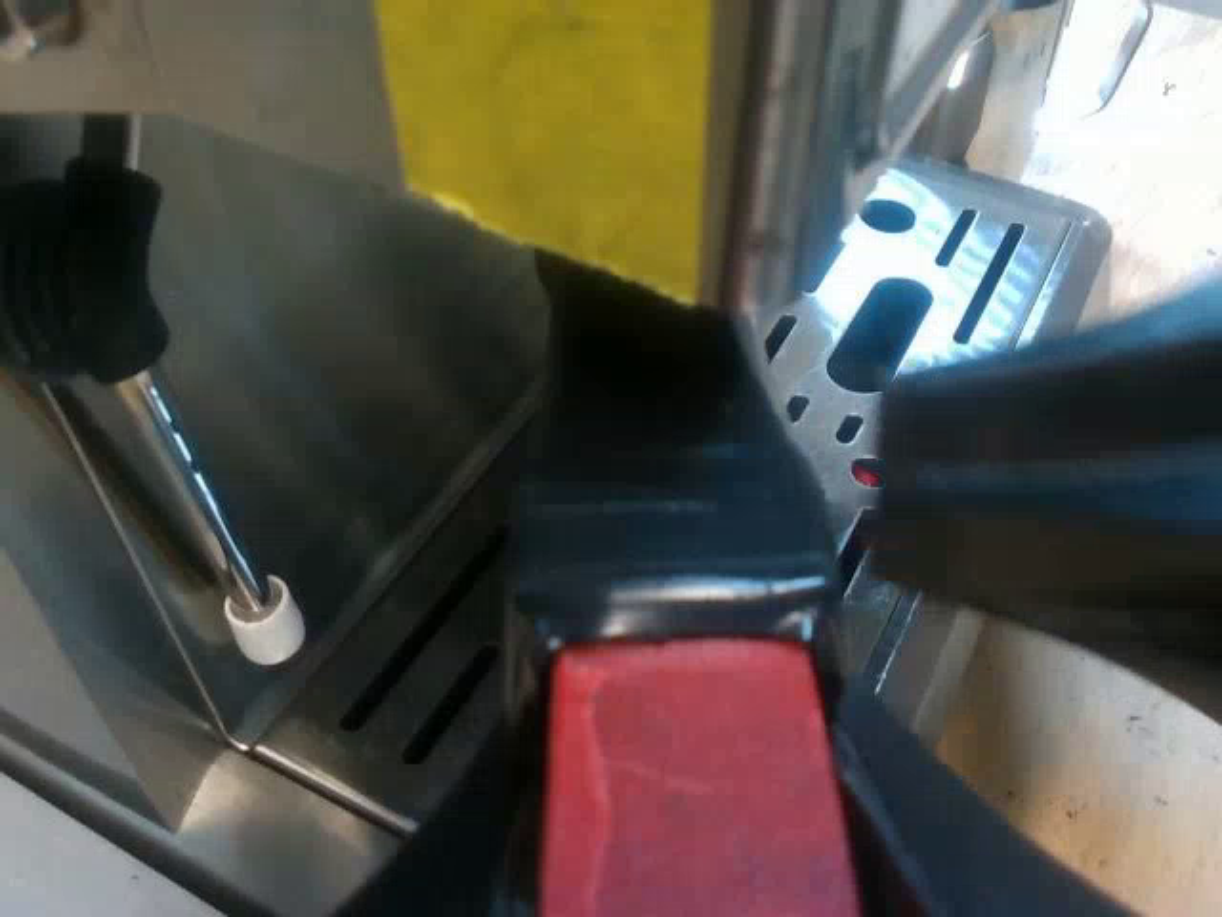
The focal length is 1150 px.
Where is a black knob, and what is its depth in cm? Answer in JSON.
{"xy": [77, 268], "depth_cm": 14.6}
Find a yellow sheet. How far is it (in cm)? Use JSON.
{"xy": [554, 115], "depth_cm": 7.8}
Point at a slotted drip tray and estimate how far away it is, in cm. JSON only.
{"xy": [955, 268], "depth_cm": 36.5}
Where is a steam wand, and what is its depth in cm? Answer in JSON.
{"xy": [191, 497], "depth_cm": 19.7}
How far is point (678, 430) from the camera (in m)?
0.095
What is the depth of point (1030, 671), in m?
0.333
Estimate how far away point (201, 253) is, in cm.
18.4
